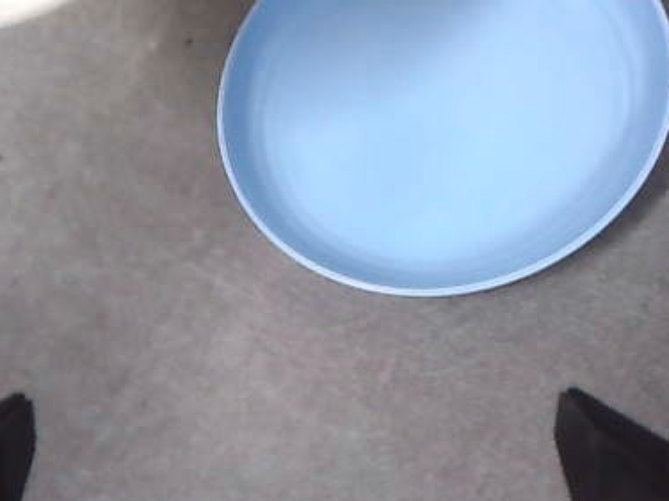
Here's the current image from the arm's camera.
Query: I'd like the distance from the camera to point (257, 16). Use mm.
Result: Its depth is about 387 millimeters.
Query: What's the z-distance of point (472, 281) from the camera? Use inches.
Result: The camera is 13.0 inches from point (472, 281).
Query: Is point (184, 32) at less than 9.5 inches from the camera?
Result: no
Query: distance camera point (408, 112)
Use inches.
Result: Around 14.8 inches.
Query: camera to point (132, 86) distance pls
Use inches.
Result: About 16.6 inches.
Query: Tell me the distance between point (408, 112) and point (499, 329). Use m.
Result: It's about 0.109 meters.
